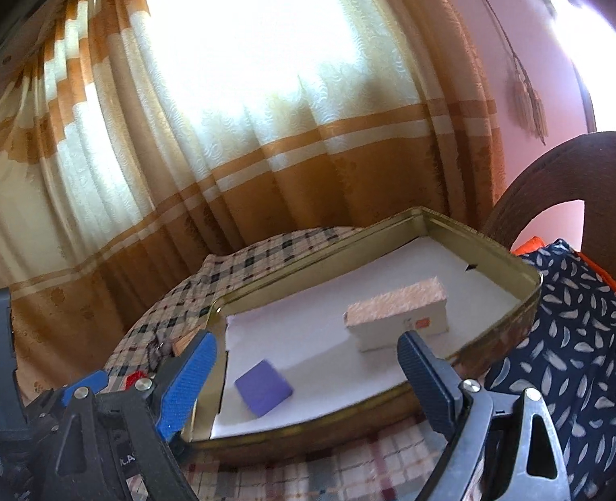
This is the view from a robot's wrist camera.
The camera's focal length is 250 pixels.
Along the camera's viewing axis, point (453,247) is 9.5 in out.
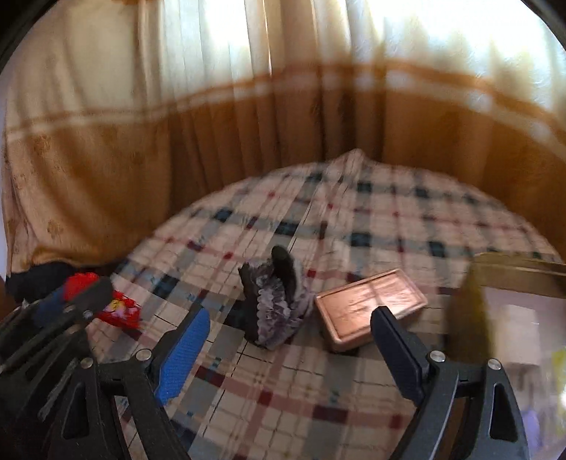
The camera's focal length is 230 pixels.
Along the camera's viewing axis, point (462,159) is 12.0 in out.
